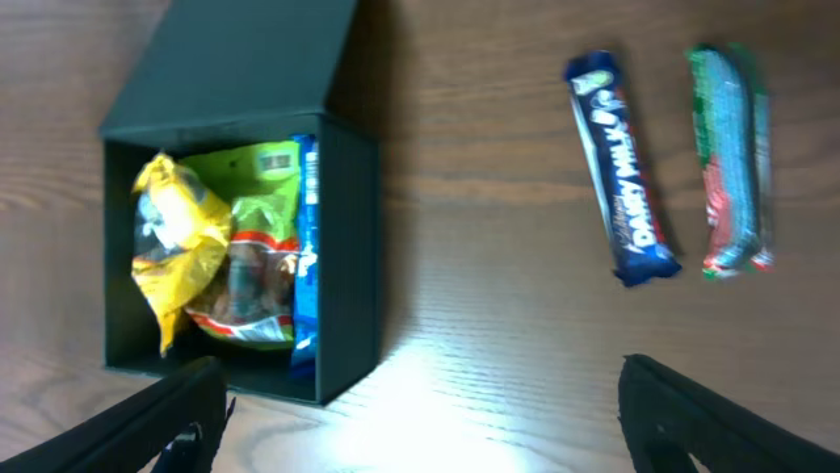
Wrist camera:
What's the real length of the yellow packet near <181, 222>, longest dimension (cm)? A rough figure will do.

That's around 13 centimeters.

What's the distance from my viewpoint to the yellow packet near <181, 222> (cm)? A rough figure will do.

Looks like 30 centimeters.

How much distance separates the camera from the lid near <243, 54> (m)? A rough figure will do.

Close to 0.30 meters.

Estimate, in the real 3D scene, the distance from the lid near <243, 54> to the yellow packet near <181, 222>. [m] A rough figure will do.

About 0.13 meters, straight-line.

